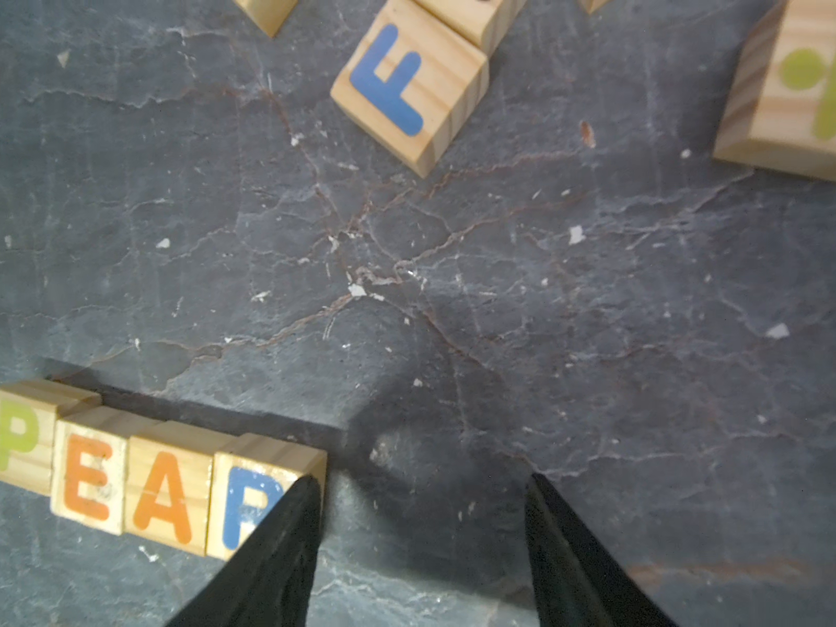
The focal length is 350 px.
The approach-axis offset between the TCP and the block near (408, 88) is 0.039 m.
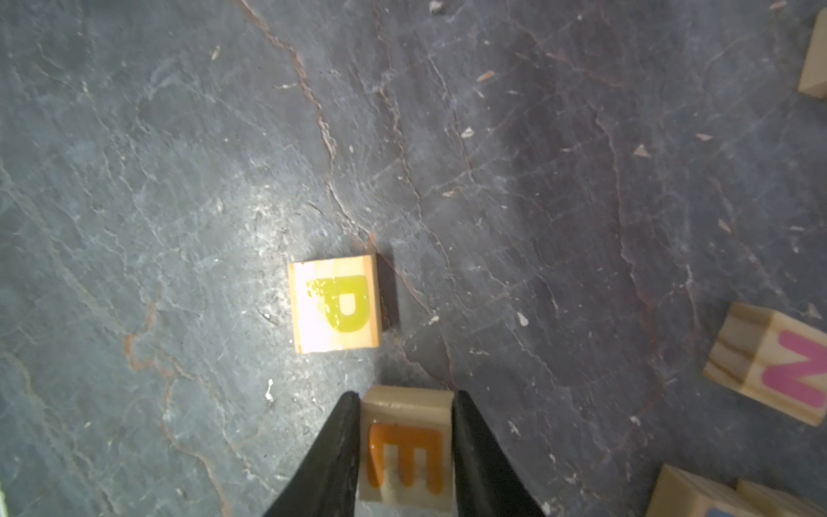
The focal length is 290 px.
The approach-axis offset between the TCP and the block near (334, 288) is 0.021 m.
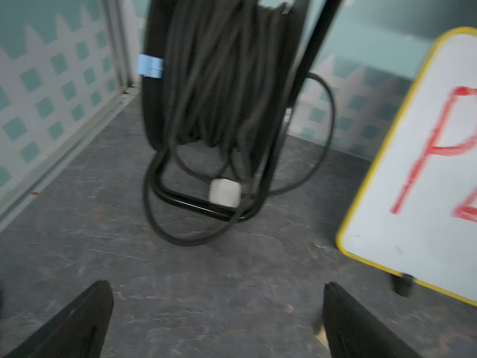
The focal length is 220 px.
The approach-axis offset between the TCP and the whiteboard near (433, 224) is 0.160 m.
